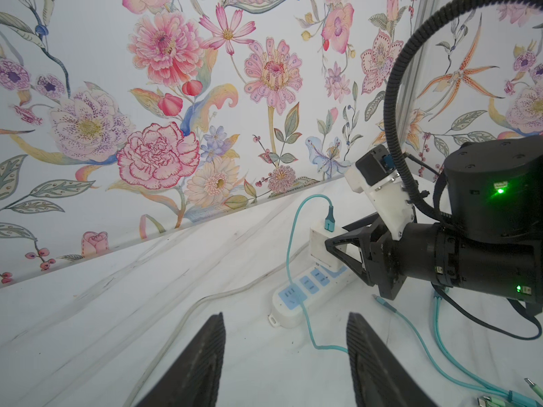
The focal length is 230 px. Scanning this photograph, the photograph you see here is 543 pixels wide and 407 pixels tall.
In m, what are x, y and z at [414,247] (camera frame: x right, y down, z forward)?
(0.144, 0.041, 0.220)

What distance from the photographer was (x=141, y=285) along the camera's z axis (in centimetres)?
41.9

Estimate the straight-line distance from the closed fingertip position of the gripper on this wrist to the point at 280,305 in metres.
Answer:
0.26

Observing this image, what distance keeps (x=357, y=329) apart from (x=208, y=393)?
5.7 cm

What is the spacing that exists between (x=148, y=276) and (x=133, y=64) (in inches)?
13.80

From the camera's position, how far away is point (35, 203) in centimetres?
43.4

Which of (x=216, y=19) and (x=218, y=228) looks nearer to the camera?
(x=216, y=19)

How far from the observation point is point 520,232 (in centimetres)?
14.8

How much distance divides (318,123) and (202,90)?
31.9 centimetres

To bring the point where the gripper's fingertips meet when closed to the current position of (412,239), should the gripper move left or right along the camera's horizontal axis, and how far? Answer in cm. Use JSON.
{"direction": "right", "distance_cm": 13.7}

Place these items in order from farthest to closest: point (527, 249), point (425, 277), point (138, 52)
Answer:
point (138, 52)
point (425, 277)
point (527, 249)

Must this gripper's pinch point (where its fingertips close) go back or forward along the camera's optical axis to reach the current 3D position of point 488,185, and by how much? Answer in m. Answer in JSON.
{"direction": "forward", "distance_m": 0.049}

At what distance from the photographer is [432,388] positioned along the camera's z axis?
267 millimetres

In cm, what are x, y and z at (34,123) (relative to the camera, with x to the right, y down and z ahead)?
(-37.5, -12.0, 38.8)

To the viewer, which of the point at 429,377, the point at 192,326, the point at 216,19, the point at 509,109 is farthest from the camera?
the point at 509,109

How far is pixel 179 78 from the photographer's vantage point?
0.45 metres

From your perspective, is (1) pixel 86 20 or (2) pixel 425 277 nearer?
(2) pixel 425 277

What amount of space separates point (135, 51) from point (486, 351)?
0.69 metres

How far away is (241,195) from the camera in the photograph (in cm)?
61.9

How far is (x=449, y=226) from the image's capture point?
0.645 feet

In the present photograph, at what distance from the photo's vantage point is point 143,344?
13.25 inches

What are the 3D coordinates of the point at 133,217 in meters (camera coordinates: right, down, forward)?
(-0.296, 0.027, 0.519)

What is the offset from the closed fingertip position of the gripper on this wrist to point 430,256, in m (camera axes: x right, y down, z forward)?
(0.144, -0.001, 0.111)

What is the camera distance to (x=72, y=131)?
0.41m

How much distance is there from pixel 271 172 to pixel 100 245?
41.4 cm

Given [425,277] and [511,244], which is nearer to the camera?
[511,244]

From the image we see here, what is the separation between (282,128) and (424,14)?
21.01 inches
